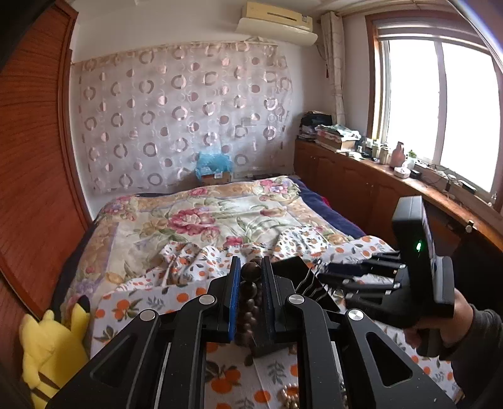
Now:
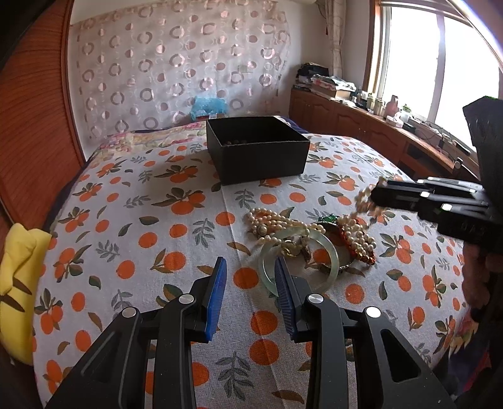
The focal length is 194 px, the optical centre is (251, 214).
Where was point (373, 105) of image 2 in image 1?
[378, 153]
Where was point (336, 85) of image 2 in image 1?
[342, 136]
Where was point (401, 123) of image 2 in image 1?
[408, 172]
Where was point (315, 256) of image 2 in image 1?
out of view
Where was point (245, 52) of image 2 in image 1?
[248, 103]
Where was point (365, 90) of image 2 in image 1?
[370, 136]
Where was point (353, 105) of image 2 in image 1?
[359, 157]
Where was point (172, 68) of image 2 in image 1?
[174, 122]
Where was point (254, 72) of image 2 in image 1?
[258, 124]
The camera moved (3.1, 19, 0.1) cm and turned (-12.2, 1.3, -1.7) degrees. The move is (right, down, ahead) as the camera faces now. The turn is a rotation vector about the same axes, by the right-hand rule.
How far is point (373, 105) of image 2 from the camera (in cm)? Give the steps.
Same point in image 1: (378, 153)
Lens distortion: too large to triangulate
Depth: about 131.3 cm
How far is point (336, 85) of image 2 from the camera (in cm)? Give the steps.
Same point in image 1: (342, 136)
Lens distortion: too large to triangulate
Depth: about 133.3 cm
